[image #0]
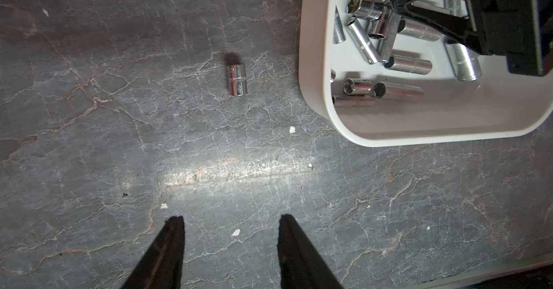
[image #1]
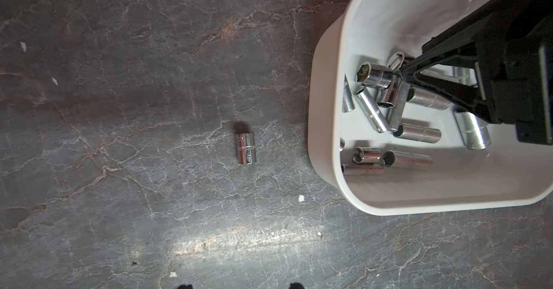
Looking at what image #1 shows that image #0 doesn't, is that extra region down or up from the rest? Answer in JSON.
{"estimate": "up"}
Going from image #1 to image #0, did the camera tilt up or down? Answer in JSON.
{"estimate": "down"}
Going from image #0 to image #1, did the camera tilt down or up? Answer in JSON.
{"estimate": "up"}
